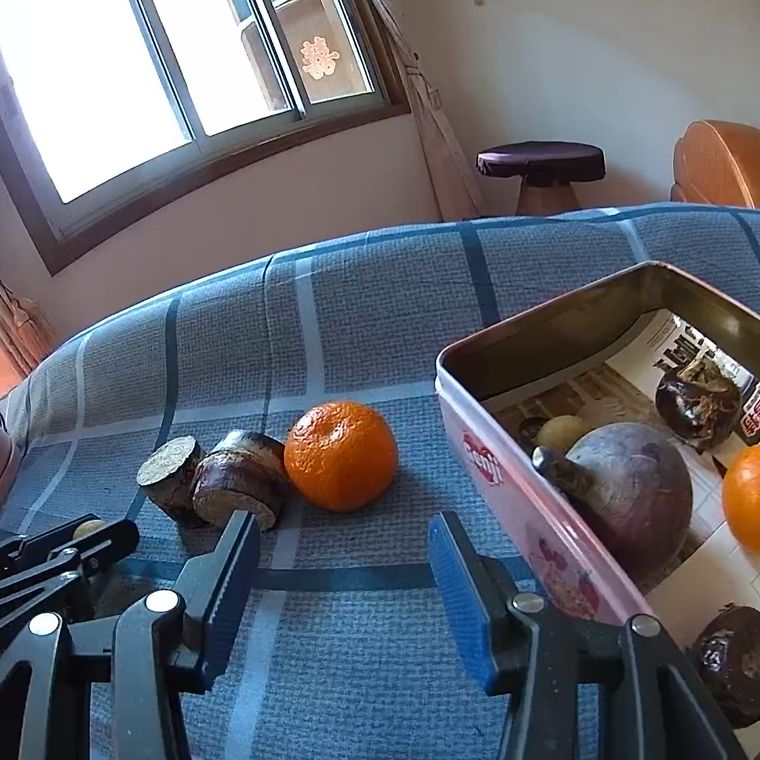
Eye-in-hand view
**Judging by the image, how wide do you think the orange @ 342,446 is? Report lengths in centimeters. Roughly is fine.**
4 centimeters

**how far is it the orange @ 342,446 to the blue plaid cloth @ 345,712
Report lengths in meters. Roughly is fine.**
0.10 meters

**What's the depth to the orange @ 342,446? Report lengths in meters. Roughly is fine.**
0.16 meters

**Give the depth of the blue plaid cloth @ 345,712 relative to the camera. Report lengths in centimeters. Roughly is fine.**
11 centimeters

